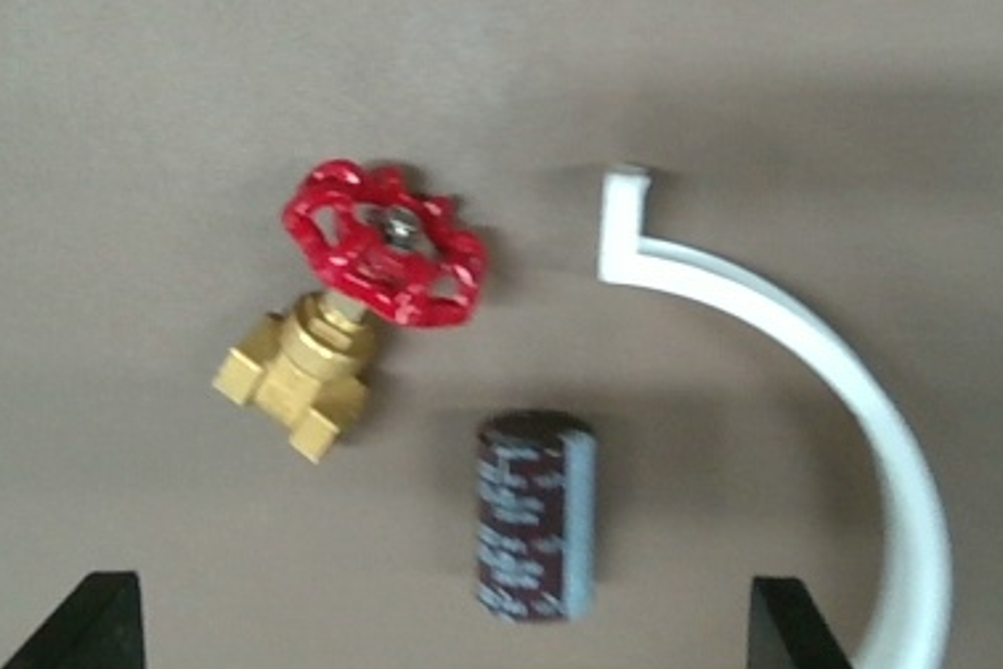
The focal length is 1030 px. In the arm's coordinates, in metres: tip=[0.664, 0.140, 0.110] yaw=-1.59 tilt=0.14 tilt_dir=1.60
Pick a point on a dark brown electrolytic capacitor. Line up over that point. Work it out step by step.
Dark brown electrolytic capacitor: at (534, 513)
Where the gripper would land: (516, 468)
Gap right in the picture ≈ 0.004 m
Gap up in the picture ≈ -0.012 m
Picture right, in the arm's axes = (cos(yaw), sin(yaw)) = (cos(-1.59), sin(-1.59)) = (-0.019, -1.000)
Picture up, in the arm's axes = (-sin(yaw), cos(yaw)) = (1.000, -0.019)
Move = gap right × picture right + gap up × picture up = 0.004 × (-0.019, -1.000) + (-0.012) × (1.000, -0.019) = (-0.012, -0.004) m
Goal = tip + move = (0.664, 0.140) + (-0.012, -0.004) = (0.652, 0.136) m
Length of the move = √((-0.012)² + (-0.004)²) = 0.013 m
Lined up before the move (within 0.02 m)? 0.013 < 0.02, so yes
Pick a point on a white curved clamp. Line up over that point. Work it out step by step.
White curved clamp: at (903, 473)
Where the gripper would land: (516, 468)
Gap right in the picture ≈ 0.091 m
Gap up in the picture ≈ -0.002 m
Picture right, in the arm's axes = (cos(yaw), sin(yaw)) = (cos(-1.59), sin(-1.59)) = (-0.019, -1.000)
Picture up, in the arm's axes = (-sin(yaw), cos(yaw)) = (1.000, -0.019)
Move = gap right × picture right + gap up × picture up = 0.091 × (-0.019, -1.000) + (-0.002) × (1.000, -0.019) = (-0.004, -0.091) m
Goal = tip + move = (0.664, 0.140) + (-0.004, -0.091) = (0.660, 0.049) m
Length of the move = √((-0.004)² + (-0.091)²) = 0.091 m
Lined up before the move (within 0.02 m)? 0.091 ≥ 0.02, so no
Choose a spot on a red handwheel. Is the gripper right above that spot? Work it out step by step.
Red handwheel: at (359, 288)
Where the gripper would land: (516, 468)
Gap right in the picture ≈ -0.031 m
Gap up in the picture ≈ 0.046 m
Picture right, in the arm's axes = (cos(yaw), sin(yaw)) = (cos(-1.59), sin(-1.59)) = (-0.019, -1.000)
Picture up, in the arm's axes = (-sin(yaw), cos(yaw)) = (1.000, -0.019)
Move = gap right × picture right + gap up × picture up = -0.031 × (-0.019, -1.000) + 0.046 × (1.000, -0.019) = (0.047, 0.030) m
Goal = tip + move = (0.664, 0.140) + (0.047, 0.030) = (0.711, 0.170) m
Length of the move = √(0.047² + 0.030²) = 0.056 m
Lined up (within 0.02 m)? 0.056 ≥ 0.02, so no
